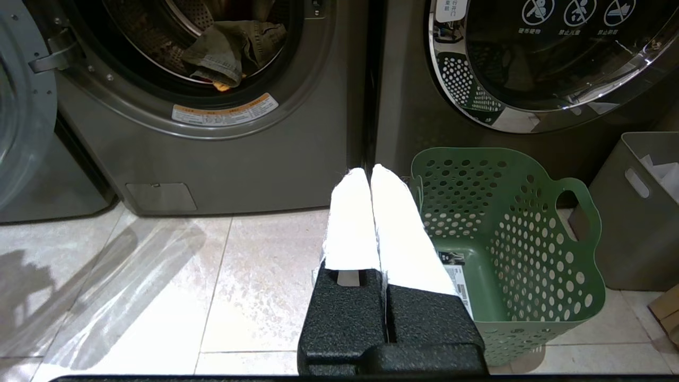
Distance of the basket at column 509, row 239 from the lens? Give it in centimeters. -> Looks like 78.5 cm.
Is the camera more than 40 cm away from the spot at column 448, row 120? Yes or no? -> yes
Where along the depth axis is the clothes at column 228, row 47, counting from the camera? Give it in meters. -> Maybe 0.771 m.
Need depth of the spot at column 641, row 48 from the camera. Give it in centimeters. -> I'd estimate 64.1 cm.
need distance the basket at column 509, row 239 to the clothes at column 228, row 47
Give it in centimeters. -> Best guess: 78.1 cm.
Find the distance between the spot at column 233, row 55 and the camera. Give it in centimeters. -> Approximately 77.8 cm.
